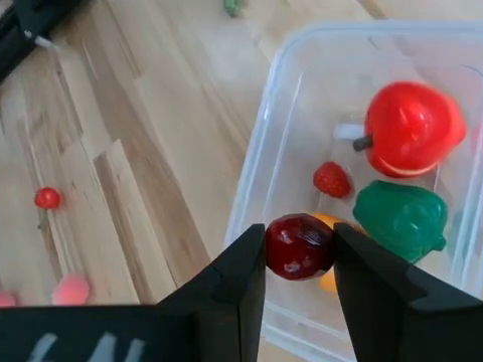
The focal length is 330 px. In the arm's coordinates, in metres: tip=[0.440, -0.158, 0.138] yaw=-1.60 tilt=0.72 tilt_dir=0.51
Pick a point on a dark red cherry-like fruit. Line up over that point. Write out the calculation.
Dark red cherry-like fruit: at (298, 247)
Spot straight below the gripper: (303, 237)
Gap right in the picture ≈ 0.002 m
Gap up in the picture ≈ -0.004 m
Picture right, in the arm's axes = (cos(yaw), sin(yaw)) = (cos(-1.60), sin(-1.60)) = (-0.029, -1.000)
Picture up, in the arm's axes = (-sin(yaw), cos(yaw)) = (1.000, -0.029)
Move = gap right × picture right + gap up × picture up = 0.002 × (-0.029, -1.000) + (-0.004) × (1.000, -0.029) = (-0.004, -0.002) m
Target = tip + move = (0.440, -0.158) + (-0.004, -0.002) = (0.436, -0.160) m
Distance to move = √((-0.004)² + (-0.002)²) = 0.004 m
Lined up to begin with (within 0.02 m)? 0.004 < 0.02, so yes
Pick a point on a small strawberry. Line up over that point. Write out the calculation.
Small strawberry: at (331, 180)
Spot straight below the gripper: (303, 237)
Gap right in the picture ≈ -0.019 m (as if seen from straight overhead; perspective puts the point's pixel right of the landing spot)
Gap up in the picture ≈ 0.048 m
Picture right, in the arm's axes = (cos(yaw), sin(yaw)) = (cos(-1.60), sin(-1.60)) = (-0.029, -1.000)
Picture up, in the arm's axes = (-sin(yaw), cos(yaw)) = (1.000, -0.029)
Move = gap right × picture right + gap up × picture up = -0.019 × (-0.029, -1.000) + 0.048 × (1.000, -0.029) = (0.049, 0.018) m
Target = tip + move = (0.440, -0.158) + (0.049, 0.018) = (0.489, -0.140) m
Distance to move = √(0.049² + 0.018²) = 0.052 m
Lined up to begin with (within 0.02 m)? 0.052 ≥ 0.02, so no
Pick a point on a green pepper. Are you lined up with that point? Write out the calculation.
Green pepper: at (398, 218)
Spot straight below the gripper: (303, 237)
Gap right in the picture ≈ 0.025 m
Gap up in the picture ≈ 0.017 m
Picture right, in the arm's axes = (cos(yaw), sin(yaw)) = (cos(-1.60), sin(-1.60)) = (-0.029, -1.000)
Picture up, in the arm's axes = (-sin(yaw), cos(yaw)) = (1.000, -0.029)
Move = gap right × picture right + gap up × picture up = 0.025 × (-0.029, -1.000) + 0.017 × (1.000, -0.029) = (0.016, -0.025) m
Target = tip + move = (0.440, -0.158) + (0.016, -0.025) = (0.456, -0.183) m
Distance to move = √(0.016² + (-0.025)²) = 0.030 m
Lined up (within 0.02 m)? 0.030 ≥ 0.02, so no
